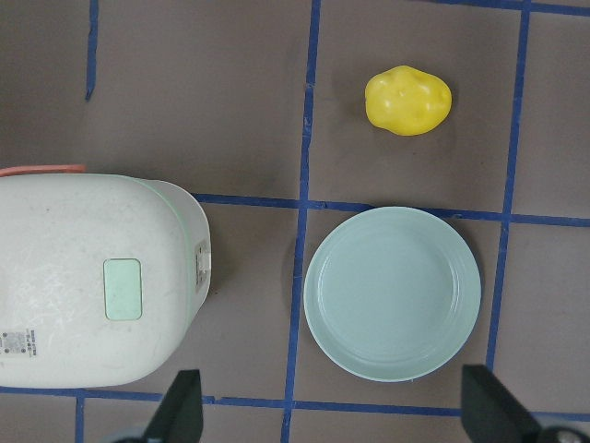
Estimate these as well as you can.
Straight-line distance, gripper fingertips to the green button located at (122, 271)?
20 cm
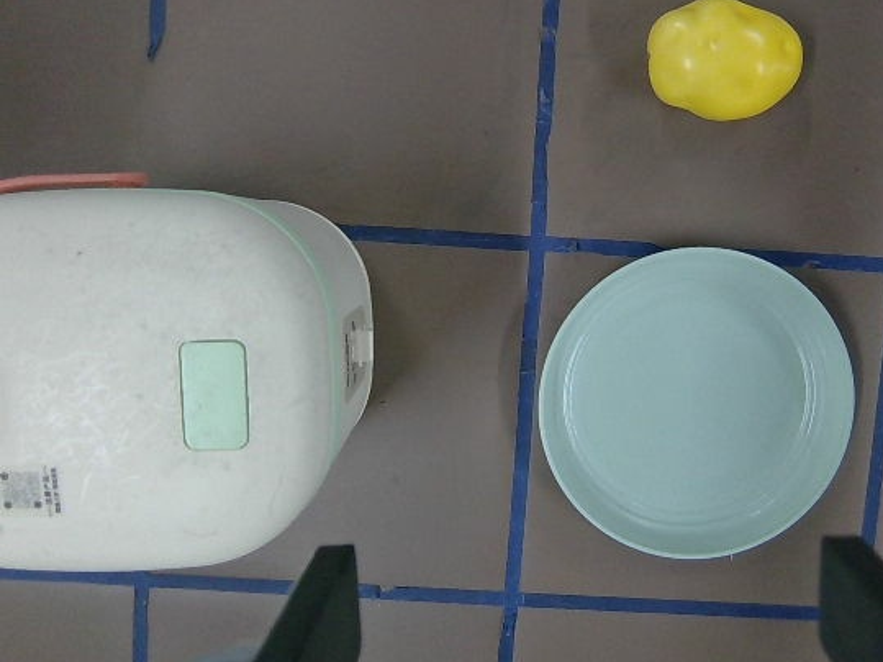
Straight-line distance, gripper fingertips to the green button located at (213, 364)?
20 cm
